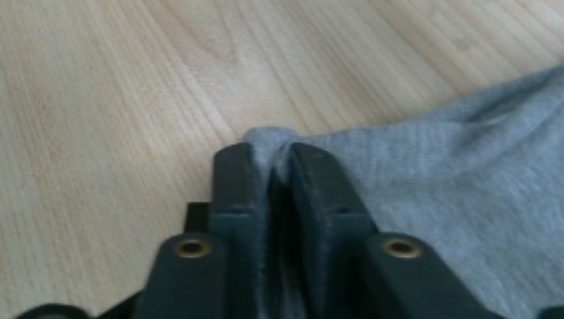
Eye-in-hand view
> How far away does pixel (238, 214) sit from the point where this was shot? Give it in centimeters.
About 8 centimeters from the camera.
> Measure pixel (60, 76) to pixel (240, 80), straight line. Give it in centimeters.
I get 6 centimeters.
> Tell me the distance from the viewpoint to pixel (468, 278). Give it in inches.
Approximately 4 inches.
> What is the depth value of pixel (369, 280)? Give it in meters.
Approximately 0.07 meters.
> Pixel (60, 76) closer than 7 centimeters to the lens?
no
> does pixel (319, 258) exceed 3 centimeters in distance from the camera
yes
